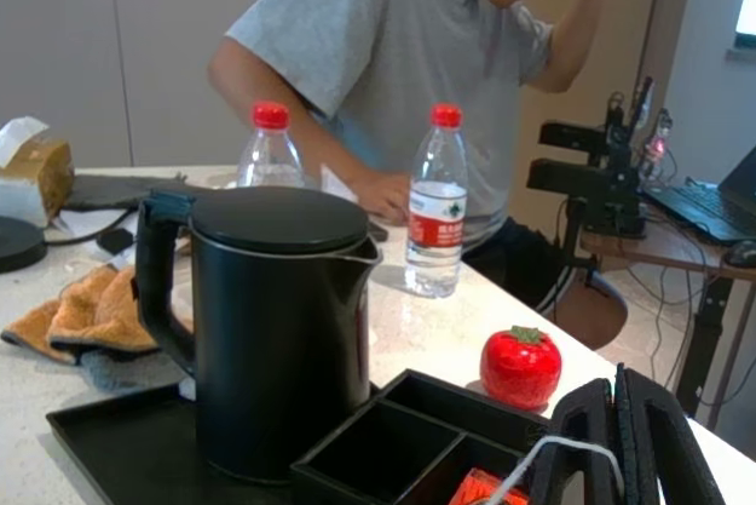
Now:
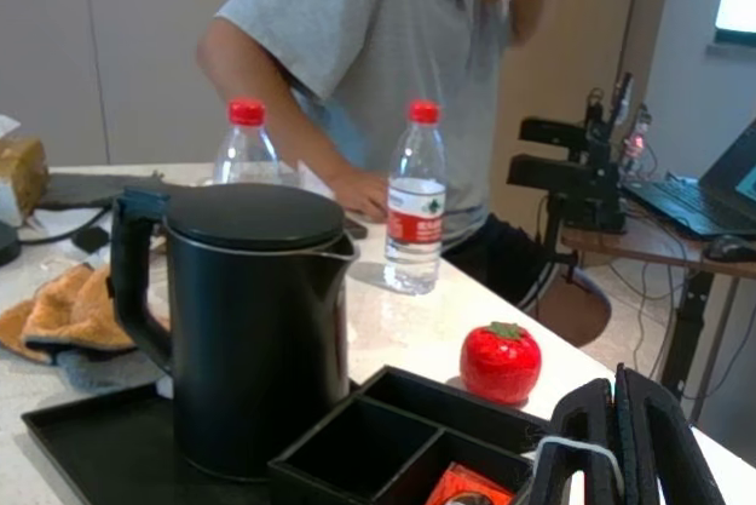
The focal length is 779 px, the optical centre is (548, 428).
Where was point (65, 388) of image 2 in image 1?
[89, 388]
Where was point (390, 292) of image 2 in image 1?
[410, 295]
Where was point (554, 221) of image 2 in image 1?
[573, 225]
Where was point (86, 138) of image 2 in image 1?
[111, 140]
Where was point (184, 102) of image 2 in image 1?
[207, 104]
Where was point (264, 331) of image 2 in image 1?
[286, 334]
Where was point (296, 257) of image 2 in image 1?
[320, 260]
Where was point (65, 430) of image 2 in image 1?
[89, 430]
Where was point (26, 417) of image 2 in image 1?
[50, 416]
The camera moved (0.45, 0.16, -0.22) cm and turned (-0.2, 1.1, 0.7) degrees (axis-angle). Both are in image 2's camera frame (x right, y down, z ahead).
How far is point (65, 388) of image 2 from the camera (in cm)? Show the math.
Same point in image 1: (89, 388)
Lens distortion: small
Corrected for the turn = (89, 388) rotated by (0.2, -1.1, -0.7) degrees = (68, 391)
Shift in x = 68 - 65 = 3 px, too small to triangulate
Depth by eye: about 65.7 cm
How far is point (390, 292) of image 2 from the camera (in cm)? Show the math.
Same point in image 1: (410, 295)
Lens distortion: small
Corrected for the turn = (410, 295) rotated by (0.2, -1.1, -0.7) degrees = (393, 294)
Shift in x = 393 - 390 = 3 px, too small to triangulate
Depth by eye: about 90.6 cm
